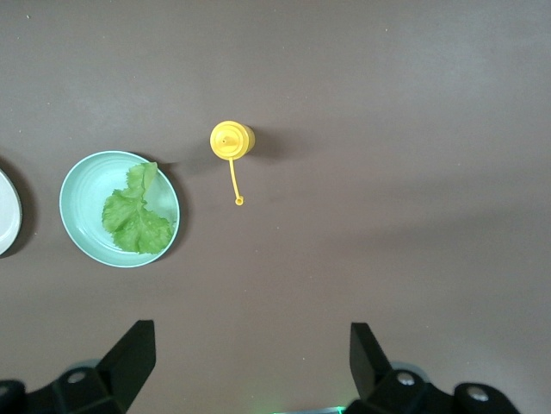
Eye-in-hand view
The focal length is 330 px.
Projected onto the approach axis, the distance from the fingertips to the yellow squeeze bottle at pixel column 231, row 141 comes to 0.25 metres.
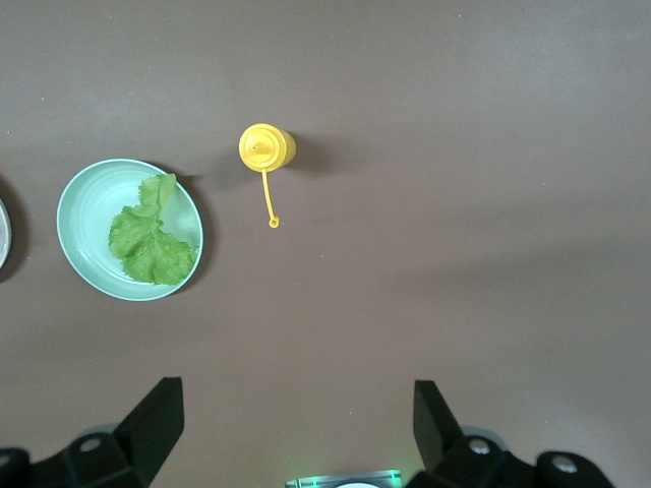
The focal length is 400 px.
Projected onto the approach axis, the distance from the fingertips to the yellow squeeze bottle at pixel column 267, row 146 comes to 0.23 metres.
